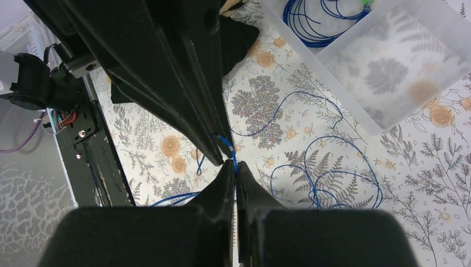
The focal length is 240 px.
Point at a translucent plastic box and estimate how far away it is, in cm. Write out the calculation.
Location: (397, 58)
Edges: (365, 16), (365, 129)
Apparent size = 129 - 16 = 113 px
Actual size ≈ 17.2 cm
Distance from the camera = focal length · actual size / apparent size = 240 · 17.2 / 113 = 36.5 cm
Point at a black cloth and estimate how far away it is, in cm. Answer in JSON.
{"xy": [239, 33], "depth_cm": 42.7}
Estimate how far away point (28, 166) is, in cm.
54.8
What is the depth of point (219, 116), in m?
0.126
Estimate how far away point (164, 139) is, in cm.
46.5
